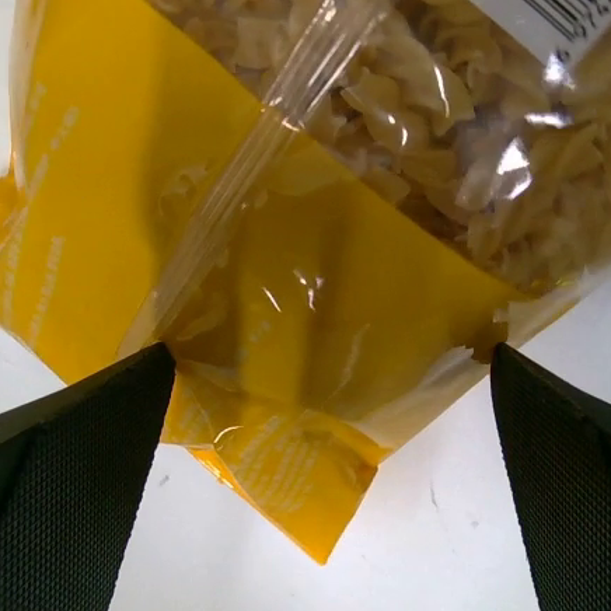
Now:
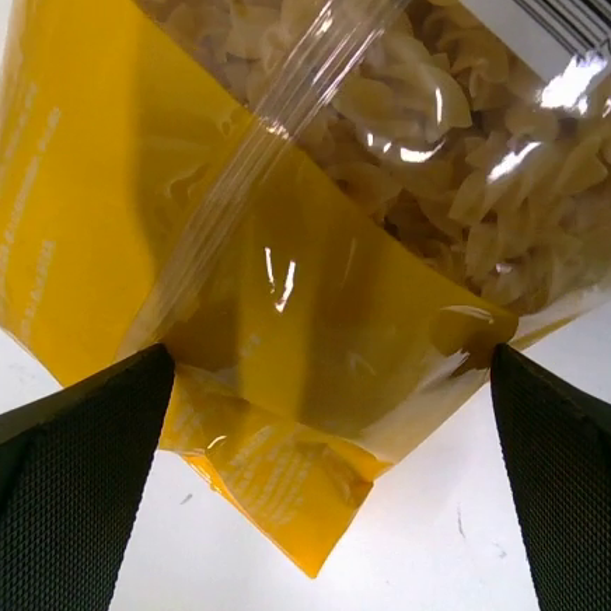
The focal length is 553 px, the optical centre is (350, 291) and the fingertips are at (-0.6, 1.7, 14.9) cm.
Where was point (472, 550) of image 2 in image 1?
[445, 519]
